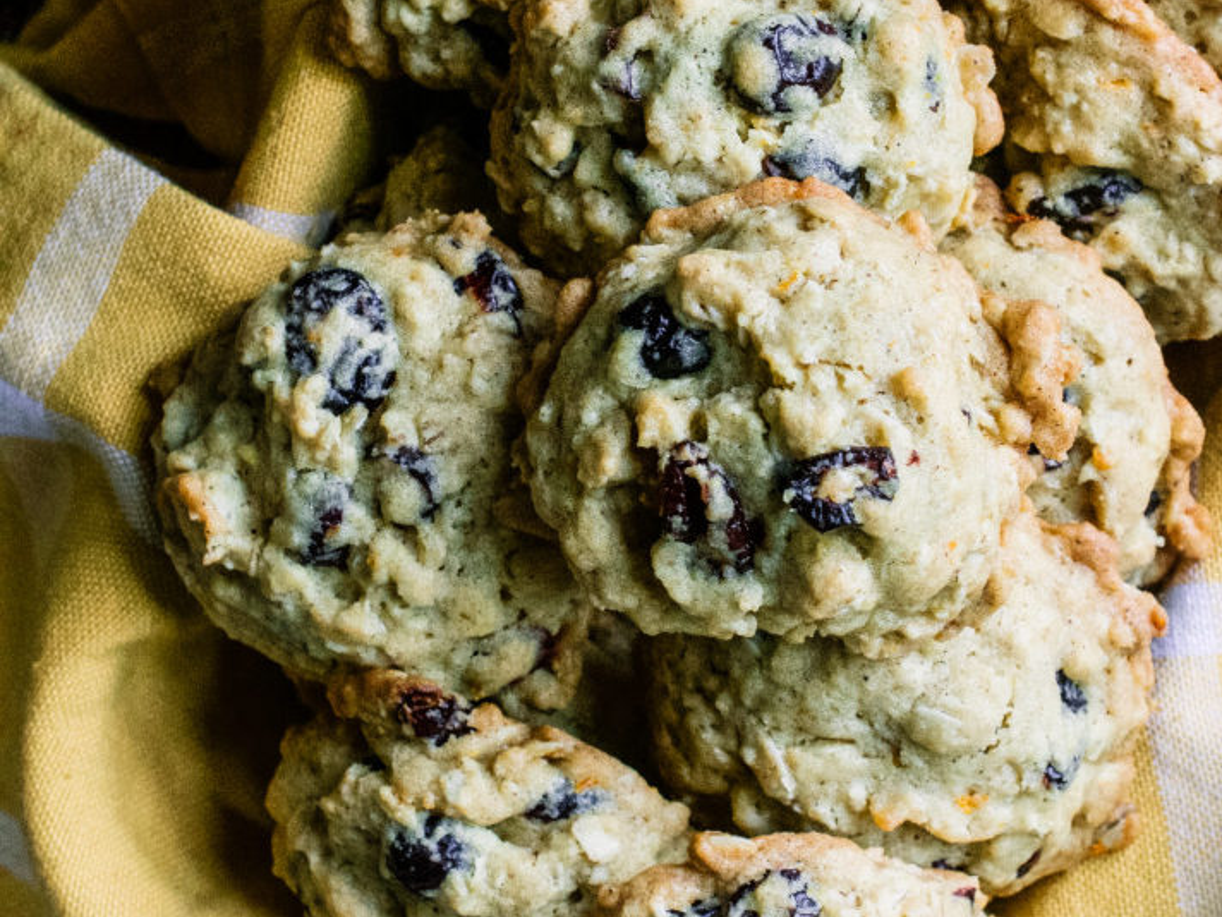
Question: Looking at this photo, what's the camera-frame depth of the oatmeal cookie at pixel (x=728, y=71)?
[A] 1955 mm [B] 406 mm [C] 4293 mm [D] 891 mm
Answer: B

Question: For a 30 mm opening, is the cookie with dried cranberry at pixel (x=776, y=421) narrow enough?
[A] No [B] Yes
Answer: A

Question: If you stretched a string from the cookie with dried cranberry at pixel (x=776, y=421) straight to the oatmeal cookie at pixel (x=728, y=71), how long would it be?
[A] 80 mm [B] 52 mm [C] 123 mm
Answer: B

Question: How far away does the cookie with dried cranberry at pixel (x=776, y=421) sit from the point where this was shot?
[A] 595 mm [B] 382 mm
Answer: B

